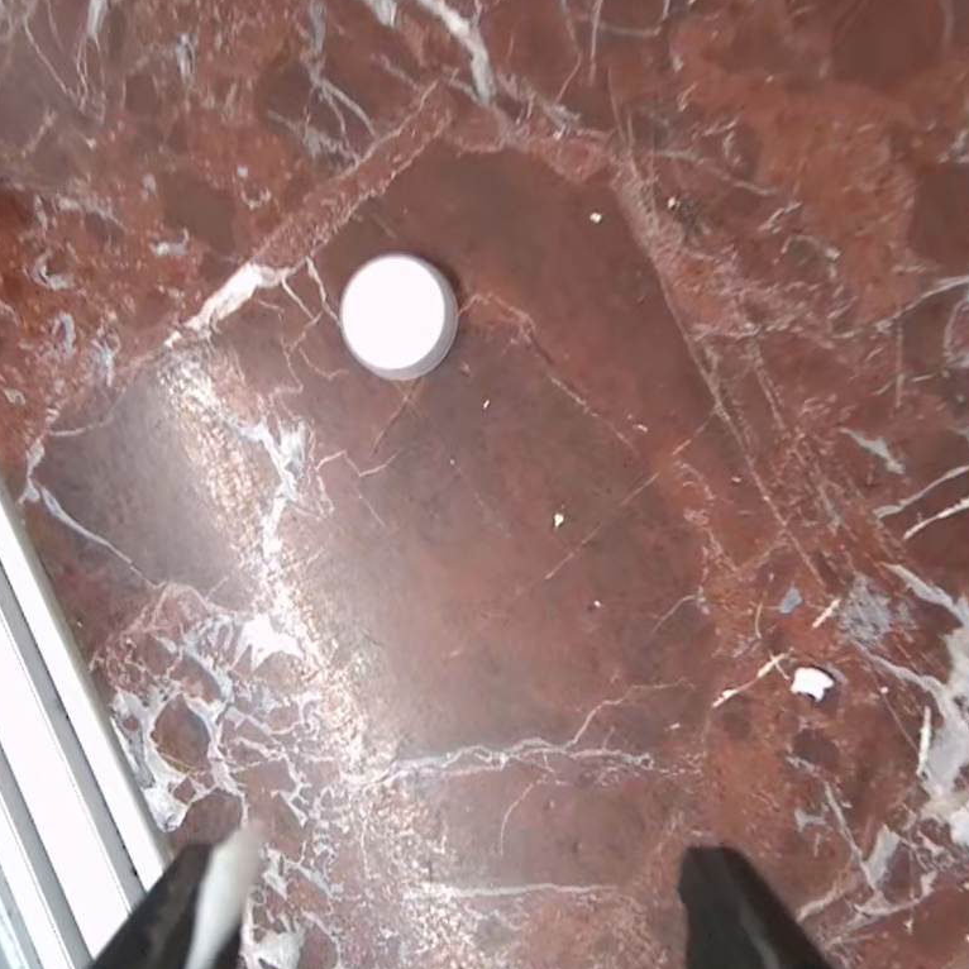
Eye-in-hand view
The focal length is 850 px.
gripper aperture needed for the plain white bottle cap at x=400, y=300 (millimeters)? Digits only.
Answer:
40
